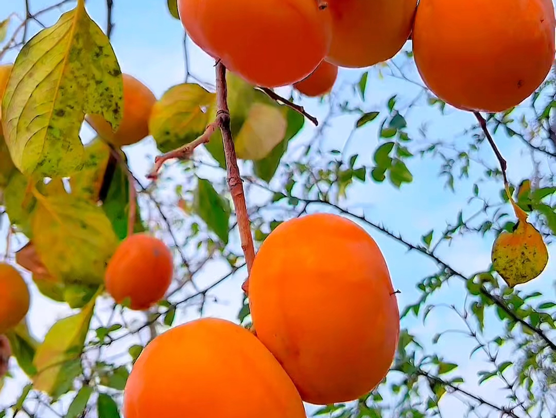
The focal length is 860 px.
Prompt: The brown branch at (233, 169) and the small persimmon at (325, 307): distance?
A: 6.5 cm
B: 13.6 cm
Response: A: 6.5 cm

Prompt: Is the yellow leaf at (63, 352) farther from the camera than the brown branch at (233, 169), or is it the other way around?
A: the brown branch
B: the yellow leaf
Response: B: the yellow leaf

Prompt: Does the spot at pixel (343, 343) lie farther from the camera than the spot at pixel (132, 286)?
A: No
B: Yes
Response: A: No

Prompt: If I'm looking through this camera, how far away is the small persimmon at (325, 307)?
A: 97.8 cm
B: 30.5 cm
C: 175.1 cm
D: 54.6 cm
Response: B: 30.5 cm

